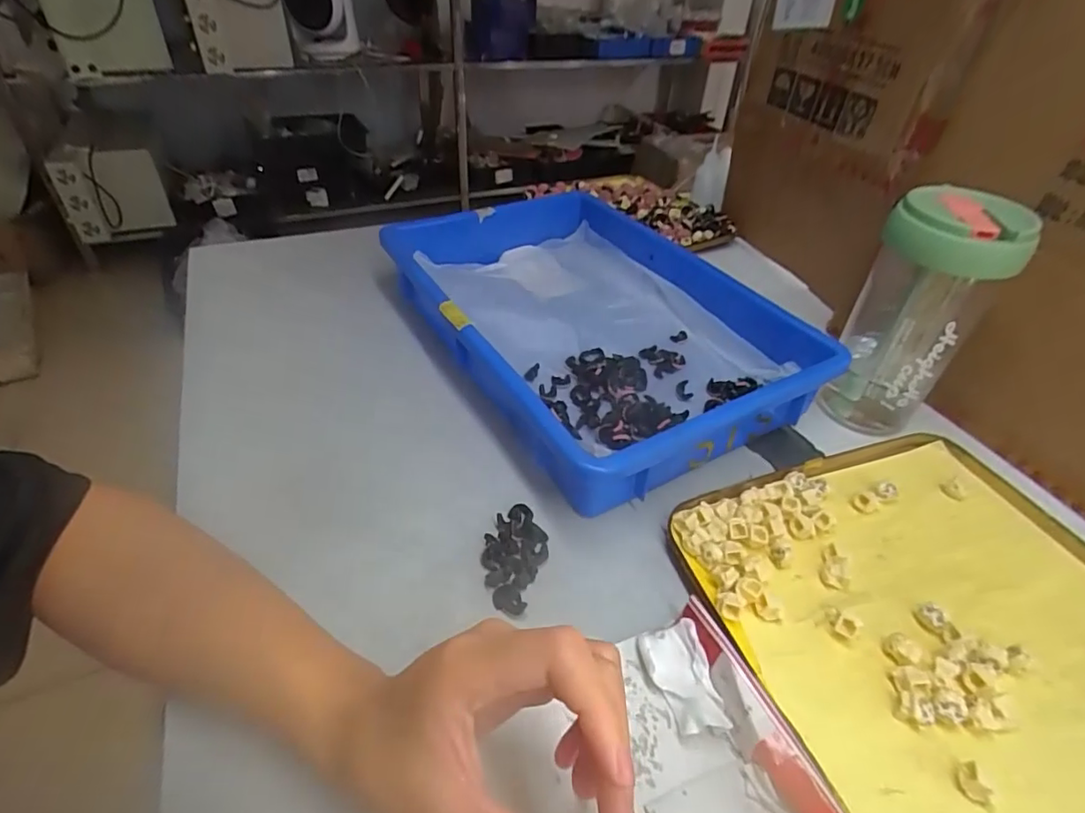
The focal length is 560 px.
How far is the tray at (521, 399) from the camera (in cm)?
49.3
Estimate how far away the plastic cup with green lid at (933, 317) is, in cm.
40.8
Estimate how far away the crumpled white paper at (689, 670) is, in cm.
28.2
